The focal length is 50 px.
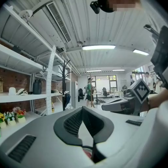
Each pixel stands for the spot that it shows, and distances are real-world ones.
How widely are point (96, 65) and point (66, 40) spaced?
281.0 cm

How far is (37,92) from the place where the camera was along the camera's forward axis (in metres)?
0.522

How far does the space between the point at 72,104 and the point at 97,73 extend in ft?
14.579

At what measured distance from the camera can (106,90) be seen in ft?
16.331

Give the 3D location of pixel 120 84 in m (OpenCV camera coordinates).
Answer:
(3.995, 0.098, 4.717)

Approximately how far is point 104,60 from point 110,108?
11.427 ft

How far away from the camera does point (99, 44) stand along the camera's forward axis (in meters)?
1.366

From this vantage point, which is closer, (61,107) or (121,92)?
(61,107)

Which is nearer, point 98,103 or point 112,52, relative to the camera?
point 112,52

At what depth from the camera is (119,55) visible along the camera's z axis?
2321 mm

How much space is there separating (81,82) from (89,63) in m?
2.453

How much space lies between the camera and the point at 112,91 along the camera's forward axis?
5.257 m

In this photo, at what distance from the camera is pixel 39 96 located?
519 mm

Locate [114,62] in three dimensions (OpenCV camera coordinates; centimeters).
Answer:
(227.9, -157.7, 319.2)

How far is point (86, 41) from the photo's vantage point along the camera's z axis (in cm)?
156.0

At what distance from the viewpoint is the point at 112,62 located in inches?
125.89
